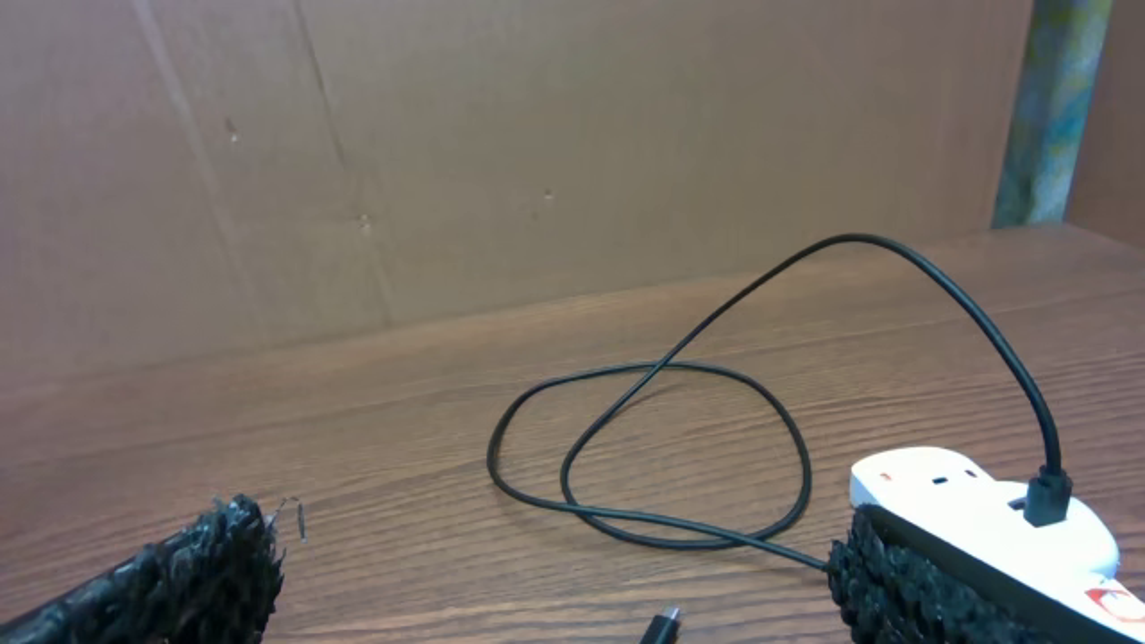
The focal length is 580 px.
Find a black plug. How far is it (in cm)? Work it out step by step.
Location: (1051, 485)
Edge pixels: (1040, 526), (1053, 475)
Span in the image = √((1053 − 1040)² + (526 − 475)²) = 53 px
Actual span ≈ 1.4 cm
Distance from the camera = focal length × actual span ÷ span in the image = 580 × 1.4 ÷ 53 = 15.3 cm
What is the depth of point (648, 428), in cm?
40.3
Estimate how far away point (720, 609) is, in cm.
27.3
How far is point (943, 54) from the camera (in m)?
0.547
